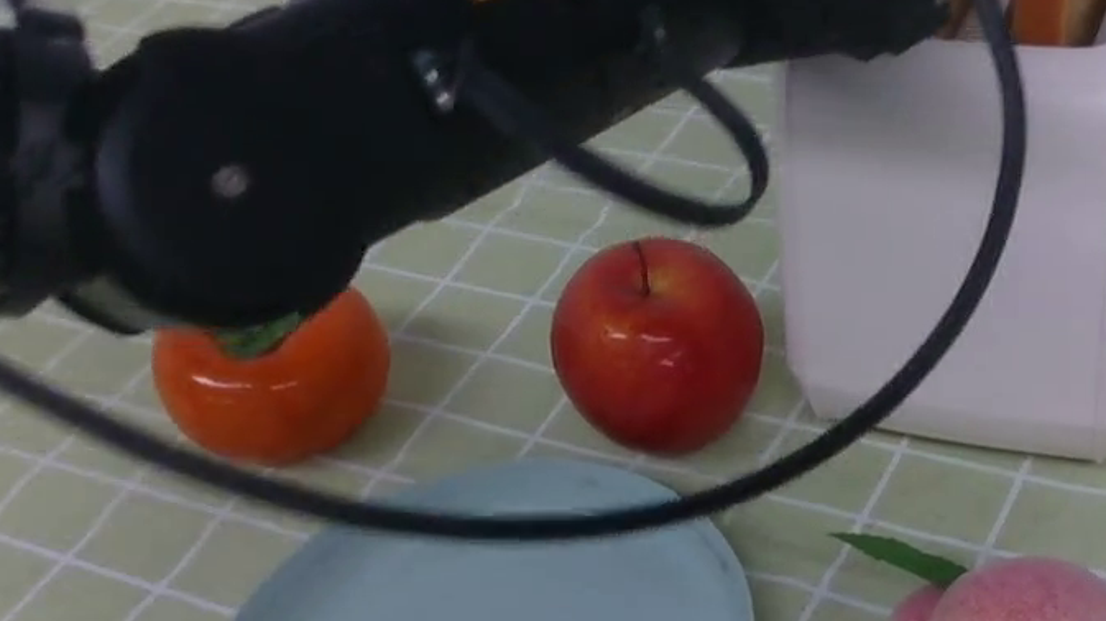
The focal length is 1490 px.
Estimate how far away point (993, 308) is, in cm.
48.4
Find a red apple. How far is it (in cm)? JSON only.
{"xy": [656, 342], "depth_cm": 53.4}
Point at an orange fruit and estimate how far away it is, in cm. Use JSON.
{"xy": [273, 380], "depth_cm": 56.9}
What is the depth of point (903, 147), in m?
0.455
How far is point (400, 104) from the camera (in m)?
0.334
